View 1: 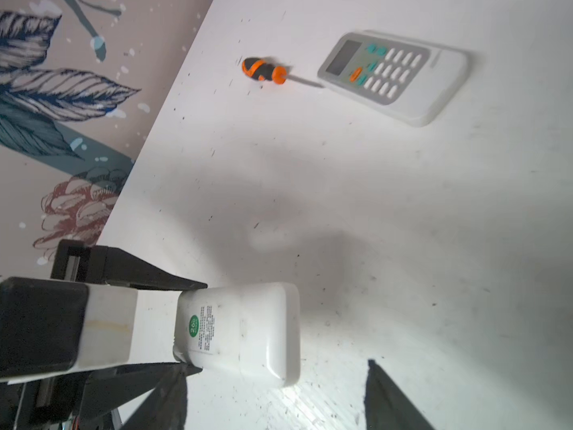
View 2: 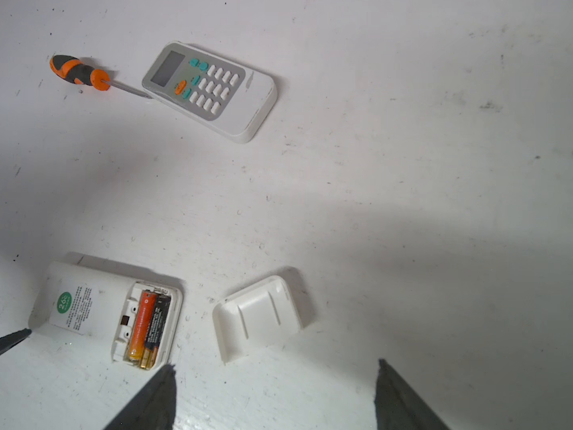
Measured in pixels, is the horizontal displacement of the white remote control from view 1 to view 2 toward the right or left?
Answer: left
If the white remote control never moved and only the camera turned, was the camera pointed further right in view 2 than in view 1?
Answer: yes
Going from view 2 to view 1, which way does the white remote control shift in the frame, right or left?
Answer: right
